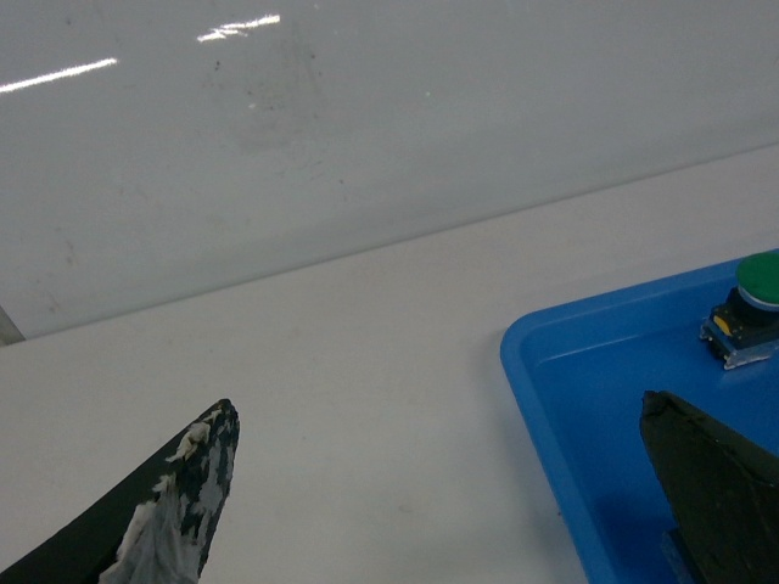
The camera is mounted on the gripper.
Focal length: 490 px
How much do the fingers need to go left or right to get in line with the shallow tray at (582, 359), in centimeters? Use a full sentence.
I need to move sideways to line up with the shallow tray at (582, 359), and the move is 12.1 cm right.
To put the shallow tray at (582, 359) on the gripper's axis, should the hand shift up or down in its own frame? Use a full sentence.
In the tool frame, the vertical direction toward the shallow tray at (582, 359) is down.
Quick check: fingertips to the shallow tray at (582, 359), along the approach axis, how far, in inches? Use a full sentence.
Only counting the approach direction, the shallow tray at (582, 359) is forward of the fingertip plane by 8.0 in.
